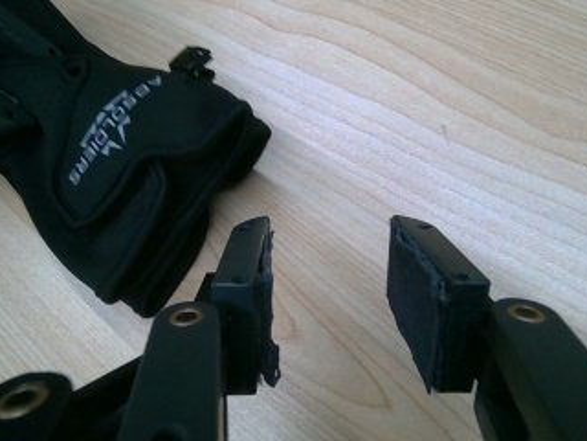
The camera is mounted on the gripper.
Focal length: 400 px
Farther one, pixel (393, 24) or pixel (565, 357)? Pixel (393, 24).
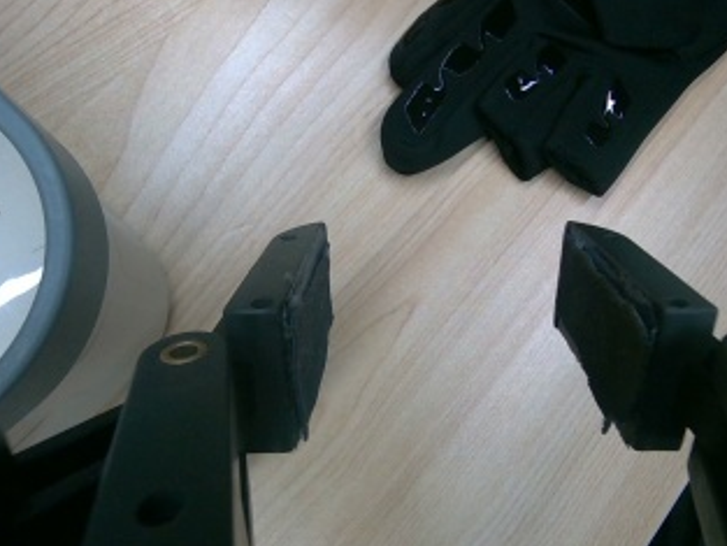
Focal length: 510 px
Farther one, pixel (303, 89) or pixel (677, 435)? Pixel (303, 89).
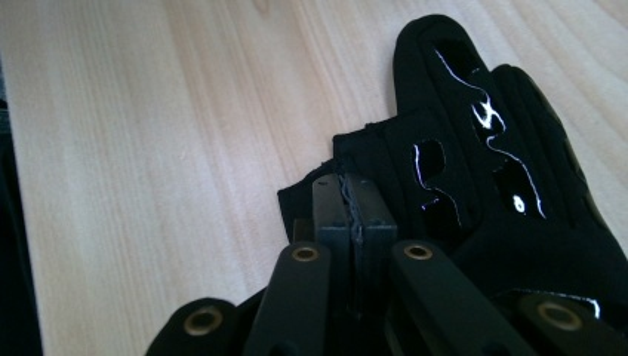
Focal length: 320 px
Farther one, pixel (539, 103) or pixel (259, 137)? Pixel (259, 137).
